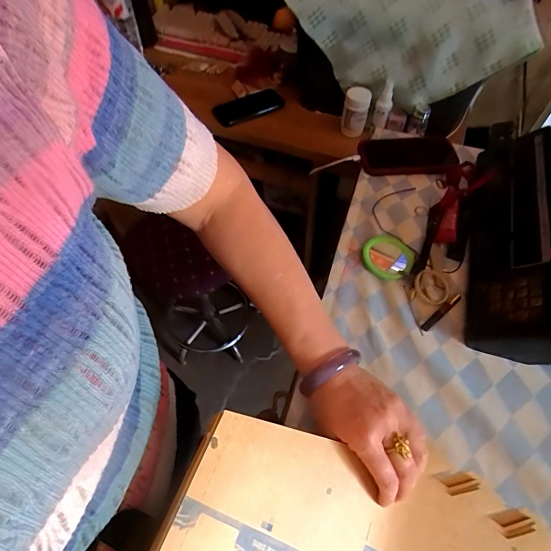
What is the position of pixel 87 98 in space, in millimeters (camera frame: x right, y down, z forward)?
(-107, -101, 207)

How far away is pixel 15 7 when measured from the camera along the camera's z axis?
6.15 inches

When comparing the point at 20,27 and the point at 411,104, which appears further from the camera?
the point at 411,104

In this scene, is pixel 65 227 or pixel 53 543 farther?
pixel 53 543

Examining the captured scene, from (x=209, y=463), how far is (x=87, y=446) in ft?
0.394

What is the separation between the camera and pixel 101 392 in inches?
6.78

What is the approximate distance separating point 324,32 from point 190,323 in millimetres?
970

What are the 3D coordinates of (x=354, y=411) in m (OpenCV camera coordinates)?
(0.069, 0.119, 0.318)

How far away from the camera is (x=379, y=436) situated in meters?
0.305

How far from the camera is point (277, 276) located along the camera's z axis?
352 mm

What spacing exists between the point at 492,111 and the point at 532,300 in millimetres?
889

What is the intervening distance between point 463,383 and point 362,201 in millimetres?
295

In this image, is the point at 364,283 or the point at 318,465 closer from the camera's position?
the point at 318,465

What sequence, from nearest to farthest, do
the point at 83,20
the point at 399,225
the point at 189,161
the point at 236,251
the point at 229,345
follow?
the point at 83,20 → the point at 189,161 → the point at 236,251 → the point at 399,225 → the point at 229,345

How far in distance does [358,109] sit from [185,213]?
64.4 cm

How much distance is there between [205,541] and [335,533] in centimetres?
11.4

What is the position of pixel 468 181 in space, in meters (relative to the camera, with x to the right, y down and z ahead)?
(0.301, -0.148, 0.568)

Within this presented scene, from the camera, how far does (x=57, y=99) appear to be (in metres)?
0.174

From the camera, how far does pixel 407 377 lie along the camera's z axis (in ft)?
1.327

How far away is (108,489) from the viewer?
0.249 m

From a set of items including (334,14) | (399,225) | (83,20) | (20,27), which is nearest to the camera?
(20,27)

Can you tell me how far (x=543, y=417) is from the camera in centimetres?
38.3

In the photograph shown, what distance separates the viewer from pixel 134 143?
240mm
